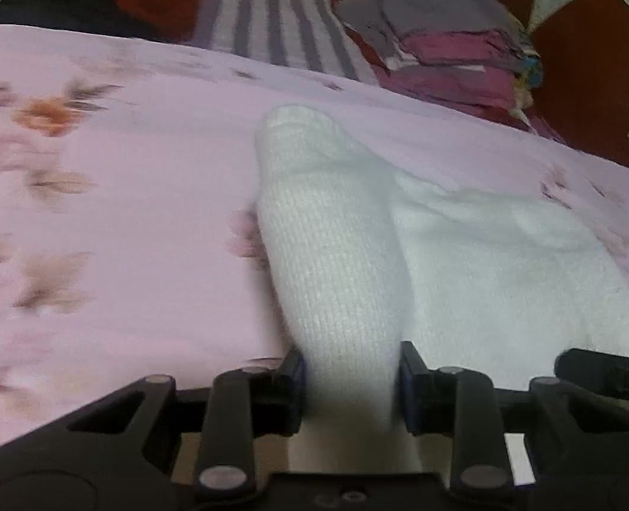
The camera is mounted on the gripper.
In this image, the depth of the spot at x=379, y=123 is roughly 442mm.
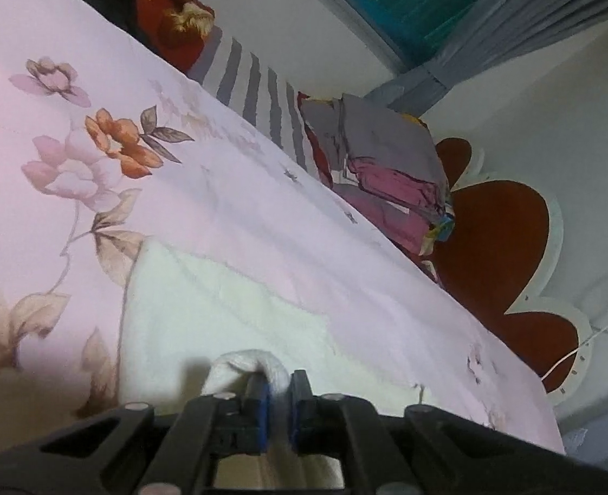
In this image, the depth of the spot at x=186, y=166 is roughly 267mm.
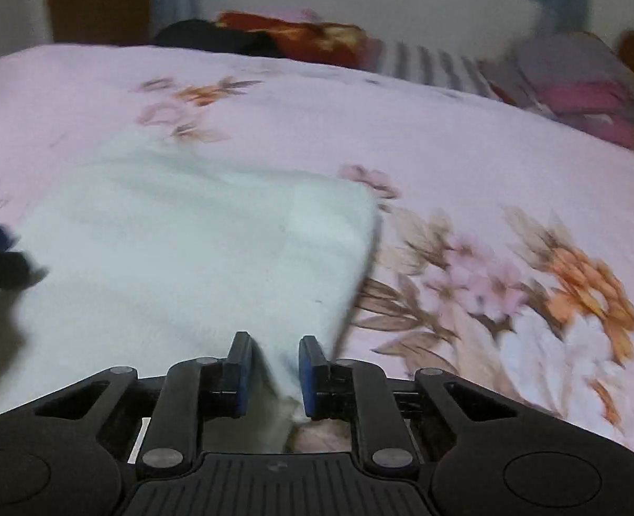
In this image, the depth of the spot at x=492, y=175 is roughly 304mm.
